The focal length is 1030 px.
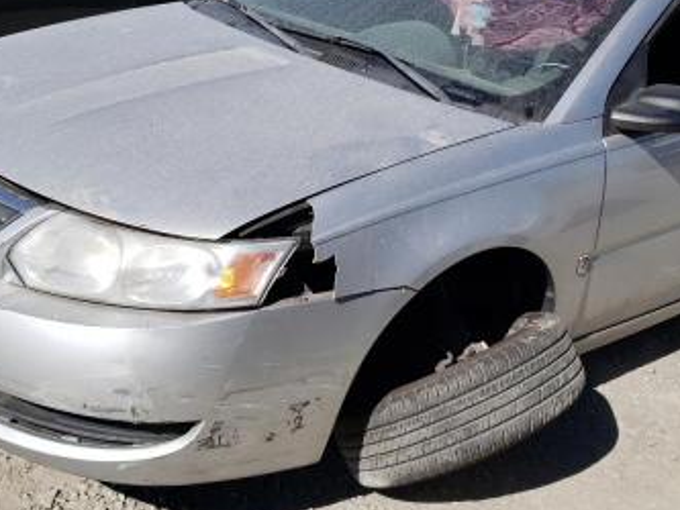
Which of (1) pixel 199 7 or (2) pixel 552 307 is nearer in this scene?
(2) pixel 552 307

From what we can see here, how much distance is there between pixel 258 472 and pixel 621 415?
1489 millimetres

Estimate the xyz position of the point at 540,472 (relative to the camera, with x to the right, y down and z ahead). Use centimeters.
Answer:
(61, 66, 316)

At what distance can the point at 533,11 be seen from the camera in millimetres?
3160

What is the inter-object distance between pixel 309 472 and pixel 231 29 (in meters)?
1.48

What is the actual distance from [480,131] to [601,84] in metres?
0.46

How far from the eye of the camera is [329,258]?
2388mm

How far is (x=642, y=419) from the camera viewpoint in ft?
11.5

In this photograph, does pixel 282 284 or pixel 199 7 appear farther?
pixel 199 7

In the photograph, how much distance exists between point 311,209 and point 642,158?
1181mm

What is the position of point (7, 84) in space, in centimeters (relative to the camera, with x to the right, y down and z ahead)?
(-94, -49, 299)

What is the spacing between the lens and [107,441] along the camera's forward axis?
8.10 ft

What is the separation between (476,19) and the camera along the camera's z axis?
10.5 ft

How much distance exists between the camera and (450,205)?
8.46ft

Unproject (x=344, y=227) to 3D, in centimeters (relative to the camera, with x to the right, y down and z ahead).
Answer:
(1, -6, 240)

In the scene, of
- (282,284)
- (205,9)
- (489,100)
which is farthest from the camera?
(205,9)

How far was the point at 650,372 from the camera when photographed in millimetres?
3812

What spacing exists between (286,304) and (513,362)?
2.47 feet

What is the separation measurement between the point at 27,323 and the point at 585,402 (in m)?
1.98

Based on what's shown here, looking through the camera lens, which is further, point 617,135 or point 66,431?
point 617,135

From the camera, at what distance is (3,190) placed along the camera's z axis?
8.30ft

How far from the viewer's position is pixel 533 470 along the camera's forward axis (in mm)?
3161

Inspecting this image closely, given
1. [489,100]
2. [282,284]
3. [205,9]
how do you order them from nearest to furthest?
1. [282,284]
2. [489,100]
3. [205,9]
